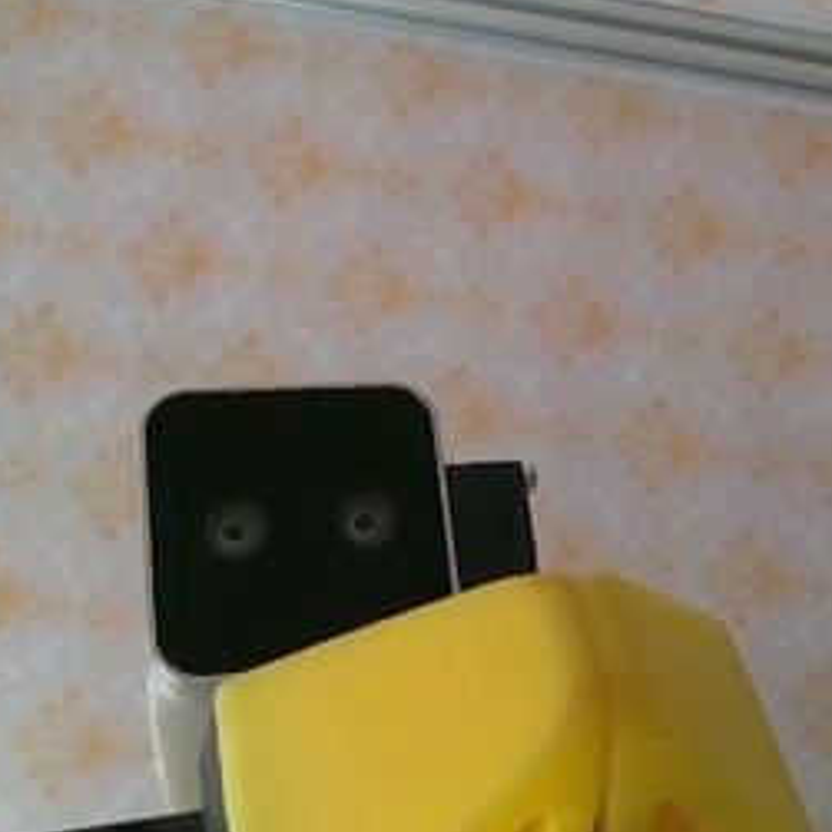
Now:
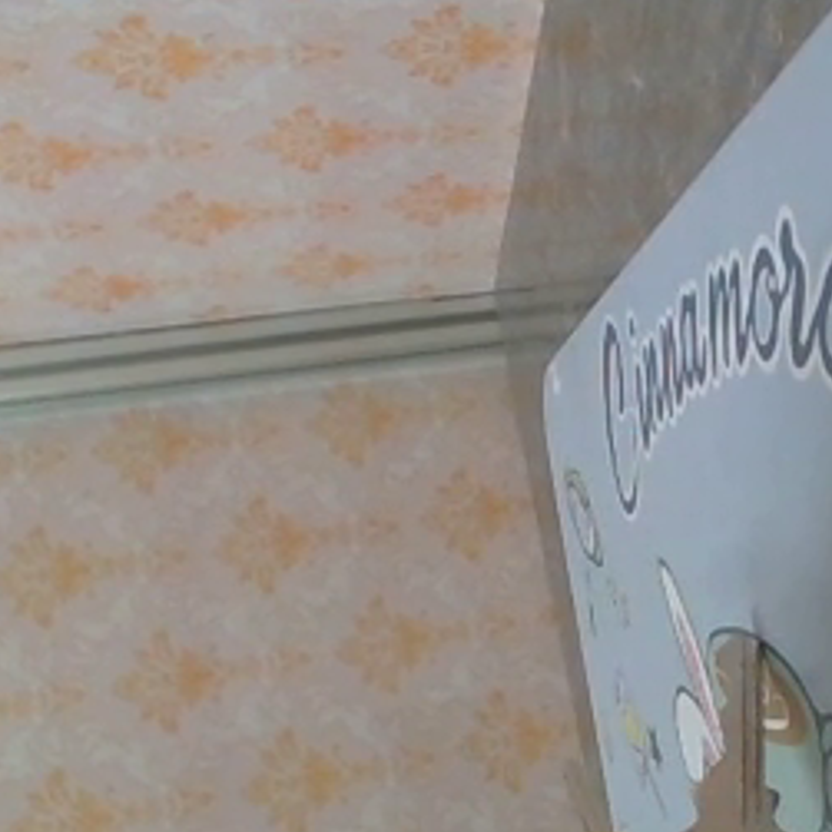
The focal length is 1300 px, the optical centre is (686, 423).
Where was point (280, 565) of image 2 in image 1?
[694, 252]
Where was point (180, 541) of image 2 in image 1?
[613, 203]
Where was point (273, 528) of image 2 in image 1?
[696, 217]
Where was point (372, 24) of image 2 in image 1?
out of view
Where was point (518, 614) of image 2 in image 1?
out of view
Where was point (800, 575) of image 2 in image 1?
out of view
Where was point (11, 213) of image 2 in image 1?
out of view
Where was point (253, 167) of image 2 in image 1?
out of view
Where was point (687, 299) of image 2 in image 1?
out of view
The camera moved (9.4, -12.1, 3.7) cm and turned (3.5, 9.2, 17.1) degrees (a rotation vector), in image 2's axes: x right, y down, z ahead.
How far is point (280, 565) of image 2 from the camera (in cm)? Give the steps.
Match in image 1: (694, 252)
Lens distortion: small
Without the rotation = (694, 252) rotated by (-3.5, -9.2, -17.1) degrees = (448, 366)
Shift in y = 366 - 565 = -199 px
Pixels from centre = 366 - 423 = -57 px
Depth = (focal length * move down - pixels from centre * move ahead) / shift = (1300 * (-12.1) - (-57) * 3.7) / (-199) = (-15730 - (-210.9)) / (-199) = -15519.1 / (-199) = 78.0 cm
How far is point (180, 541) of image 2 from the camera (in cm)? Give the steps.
Match in image 1: (613, 203)
Lens distortion: small
Without the rotation = (613, 203) rotated by (-3.5, -9.2, -17.1) degrees = (353, 341)
Shift in y = 341 - 541 = -200 px
Pixels from centre = 341 - 423 = -82 px
Depth = (focal length * move down - pixels from centre * move ahead) / shift = (1300 * (-12.1) - (-82) * 3.7) / (-200) = (-15730 - (-303.4)) / (-200) = -15426.6 / (-200) = 77.1 cm
